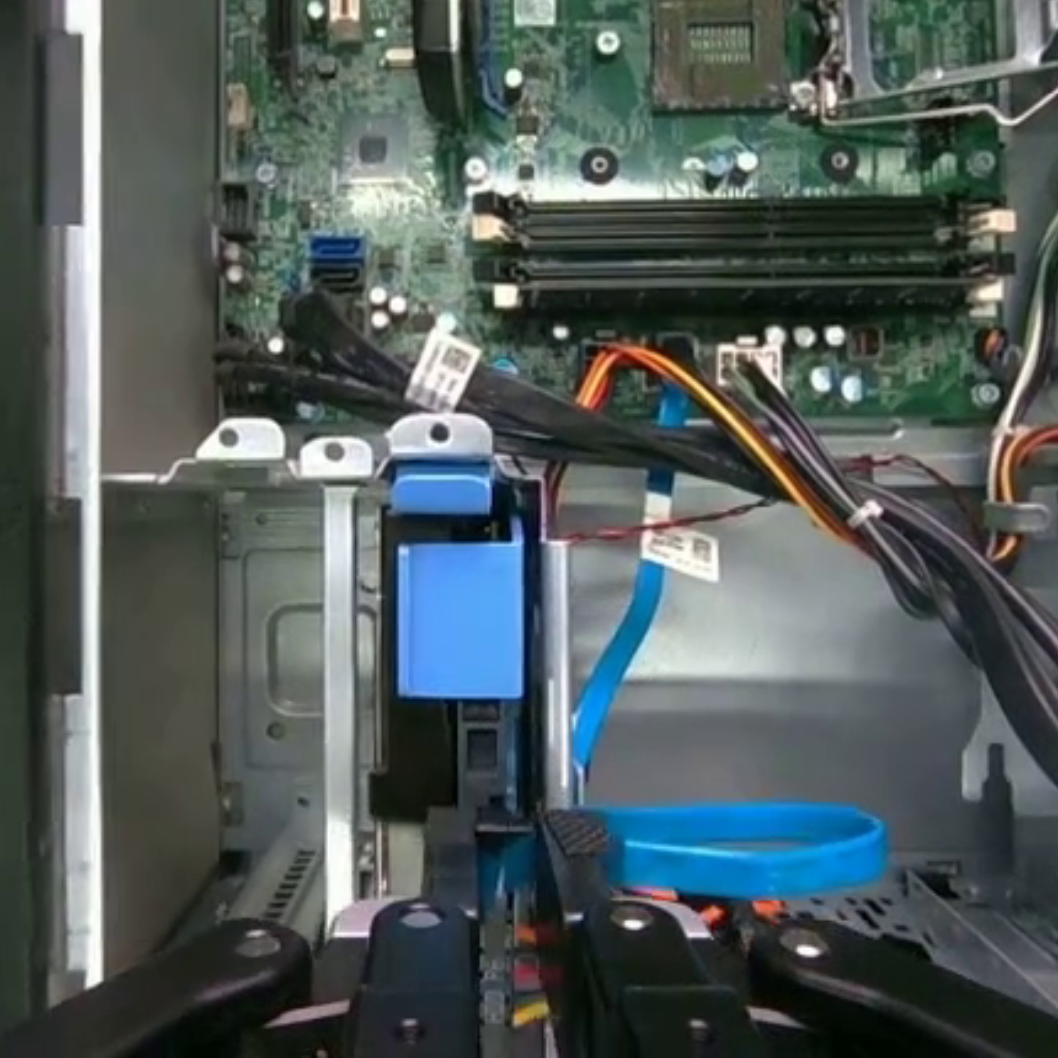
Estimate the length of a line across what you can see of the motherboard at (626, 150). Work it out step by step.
True span ~ 24.6 cm
Endpoints: (225, 150), (1002, 150)
Span in pixels = 1002 - 225 = 777 px
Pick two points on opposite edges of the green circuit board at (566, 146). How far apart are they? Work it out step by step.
True span ~ 24.6 cm
Endpoints: (224, 143), (999, 150)
Span in pixels = sqrt((999 - 224)**2 + (150 - 143)**2) = 775 px
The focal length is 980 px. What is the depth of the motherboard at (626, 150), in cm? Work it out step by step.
Distance from the camera = focal length * true span / span in pixels = 980 * 24.6 / 777 = 31.0 cm
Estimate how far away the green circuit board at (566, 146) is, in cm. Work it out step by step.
Distance from the camera = focal length * true span / span in pixels = 980 * 24.6 / 775 = 31.1 cm
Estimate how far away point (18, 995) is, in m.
0.153
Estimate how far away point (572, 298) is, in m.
0.293
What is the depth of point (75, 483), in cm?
16.0
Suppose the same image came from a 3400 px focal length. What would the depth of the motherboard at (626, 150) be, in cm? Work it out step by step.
Distance from the camera = focal length * true span / span in pixels = 3400 * 24.6 / 777 = 107.6 cm
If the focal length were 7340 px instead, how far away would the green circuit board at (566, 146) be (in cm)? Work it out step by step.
Distance from the camera = focal length * true span / span in pixels = 7340 * 24.6 / 775 = 233.0 cm
